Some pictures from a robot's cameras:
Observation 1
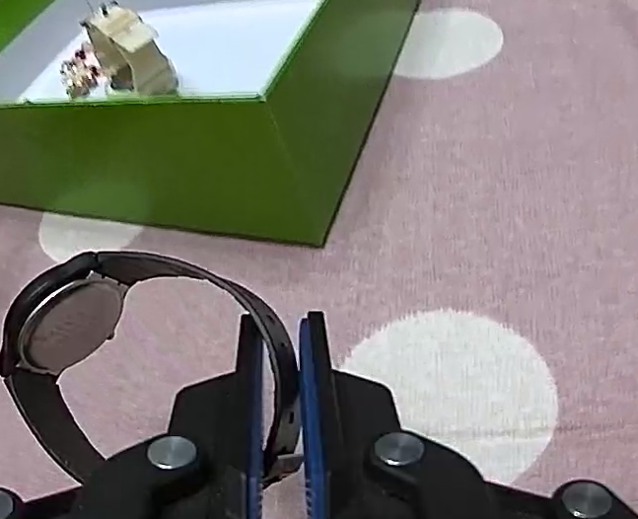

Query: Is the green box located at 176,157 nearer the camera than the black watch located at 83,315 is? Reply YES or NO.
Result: NO
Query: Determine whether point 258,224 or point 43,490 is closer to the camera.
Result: point 43,490
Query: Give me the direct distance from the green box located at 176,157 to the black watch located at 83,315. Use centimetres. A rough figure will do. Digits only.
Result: 10
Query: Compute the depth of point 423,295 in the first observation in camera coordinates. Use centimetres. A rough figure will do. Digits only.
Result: 22
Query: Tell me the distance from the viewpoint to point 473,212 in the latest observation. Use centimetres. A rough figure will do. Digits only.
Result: 23
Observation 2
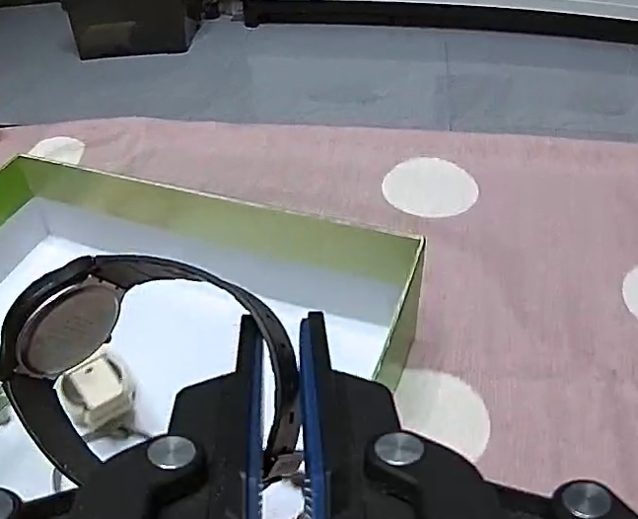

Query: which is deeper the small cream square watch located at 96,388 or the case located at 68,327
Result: small cream square watch
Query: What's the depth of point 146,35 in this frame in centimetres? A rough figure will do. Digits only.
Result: 168
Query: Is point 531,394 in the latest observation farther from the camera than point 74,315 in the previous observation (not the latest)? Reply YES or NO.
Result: YES
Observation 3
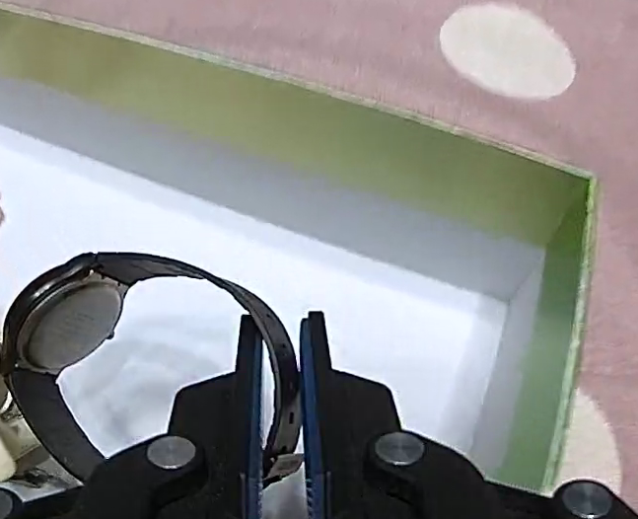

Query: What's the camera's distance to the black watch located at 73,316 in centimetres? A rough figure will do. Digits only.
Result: 13
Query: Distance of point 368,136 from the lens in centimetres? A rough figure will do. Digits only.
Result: 17
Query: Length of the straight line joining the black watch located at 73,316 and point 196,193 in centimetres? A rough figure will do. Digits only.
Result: 10
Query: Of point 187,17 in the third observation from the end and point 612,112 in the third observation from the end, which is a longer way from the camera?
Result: point 187,17 in the third observation from the end
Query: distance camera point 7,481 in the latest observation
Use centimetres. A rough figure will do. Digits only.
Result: 13
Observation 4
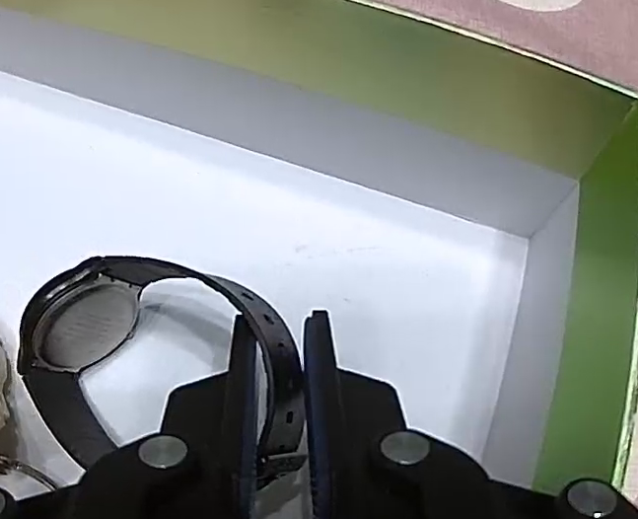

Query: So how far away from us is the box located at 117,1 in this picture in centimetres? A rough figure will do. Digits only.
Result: 14
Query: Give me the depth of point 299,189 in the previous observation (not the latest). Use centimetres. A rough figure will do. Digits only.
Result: 20
